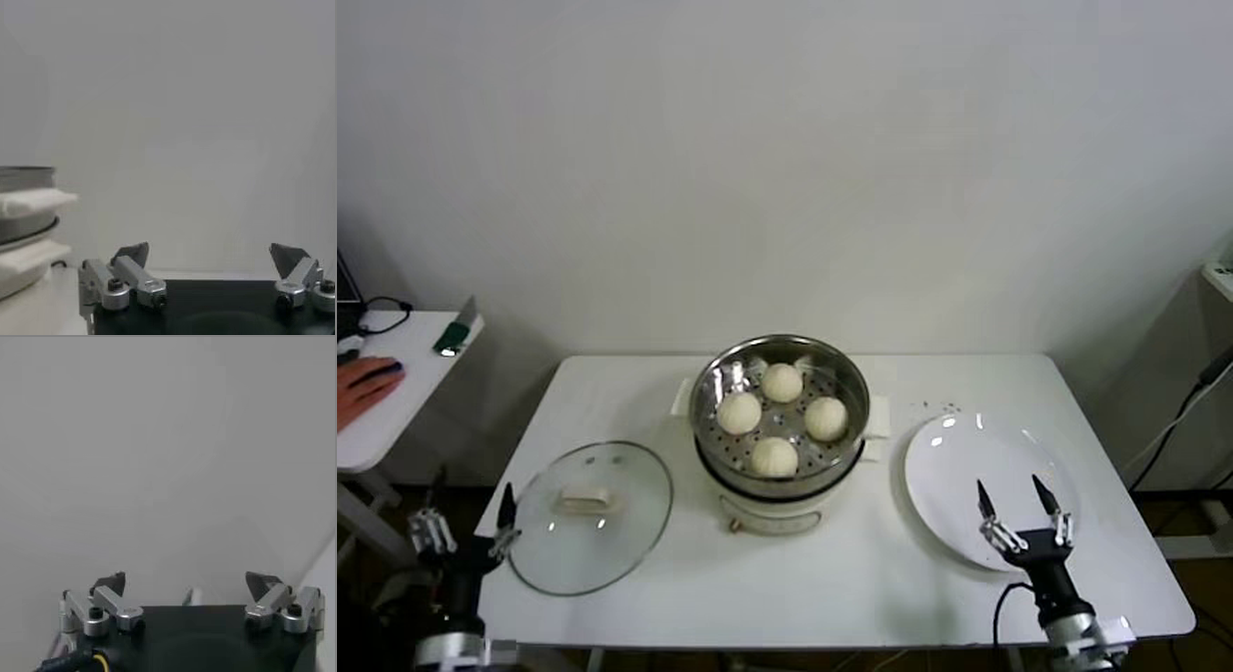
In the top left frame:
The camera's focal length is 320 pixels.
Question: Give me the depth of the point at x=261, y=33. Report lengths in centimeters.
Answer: 58.6

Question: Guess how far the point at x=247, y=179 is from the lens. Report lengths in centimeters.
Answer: 61.1

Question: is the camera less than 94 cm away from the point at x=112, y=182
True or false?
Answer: true

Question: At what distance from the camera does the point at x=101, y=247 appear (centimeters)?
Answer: 67.3

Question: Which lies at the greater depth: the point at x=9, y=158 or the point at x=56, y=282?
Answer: point at x=9, y=158

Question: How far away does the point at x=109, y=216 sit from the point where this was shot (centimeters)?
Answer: 66.5

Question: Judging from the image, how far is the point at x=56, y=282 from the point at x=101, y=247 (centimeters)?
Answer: 10.6

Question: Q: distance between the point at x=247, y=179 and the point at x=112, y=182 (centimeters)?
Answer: 27.0

